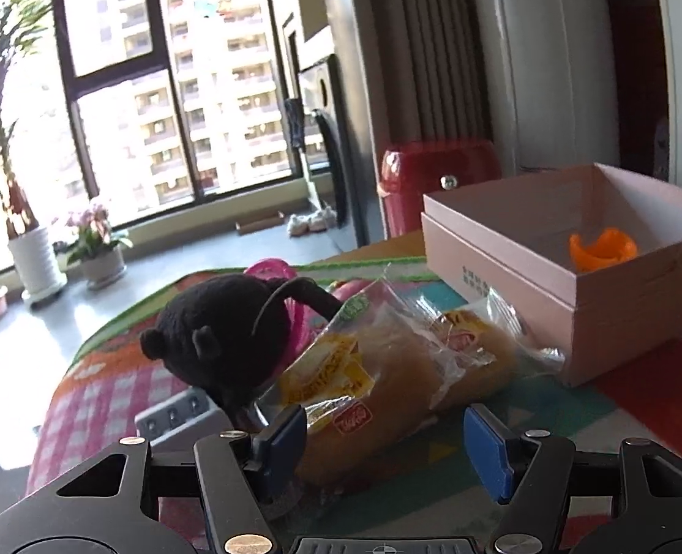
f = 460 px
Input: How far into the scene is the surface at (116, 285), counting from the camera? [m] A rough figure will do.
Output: Approx. 2.31m.
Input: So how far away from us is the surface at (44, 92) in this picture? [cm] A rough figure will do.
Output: Approx. 227cm.
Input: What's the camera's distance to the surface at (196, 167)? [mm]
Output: Approx. 2758mm.
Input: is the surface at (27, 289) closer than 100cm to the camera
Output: No.
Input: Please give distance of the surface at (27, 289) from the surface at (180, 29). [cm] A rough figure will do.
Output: Approx. 180cm.
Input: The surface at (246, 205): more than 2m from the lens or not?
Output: Yes.
